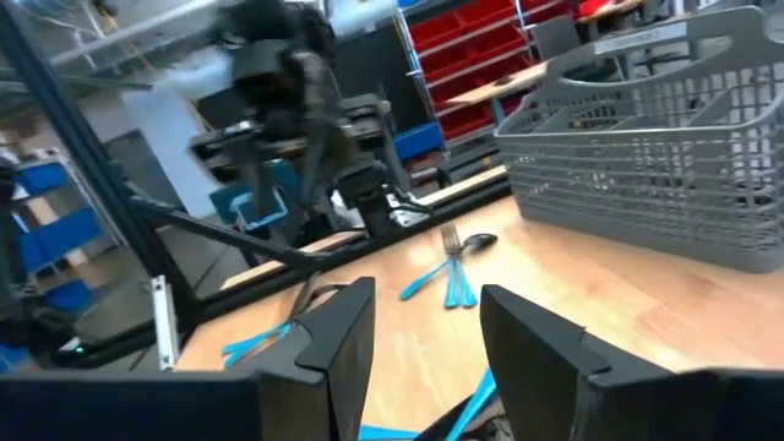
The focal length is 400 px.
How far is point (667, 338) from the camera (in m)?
0.30
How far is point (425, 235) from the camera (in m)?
0.66
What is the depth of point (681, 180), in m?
0.34
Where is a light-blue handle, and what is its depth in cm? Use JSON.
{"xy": [418, 283], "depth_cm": 51.7}
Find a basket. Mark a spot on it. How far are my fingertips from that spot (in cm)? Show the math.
Where the fingertips would meet: at (432, 289), depth ≈ 10.9 cm
Basket: at (643, 157), depth ≈ 36.4 cm
Ahead = object depth - fingertip depth = 36.4 - 10.9 = 25.5 cm
Right of the fingertips ≈ 22.0 cm
Down from the fingertips ≈ -7.8 cm
Total distance = sqrt(ahead^2 + right^2 + down^2) = sqrt(25.5^2 + 22.0^2 + (-7.8)^2) = 34.6 cm
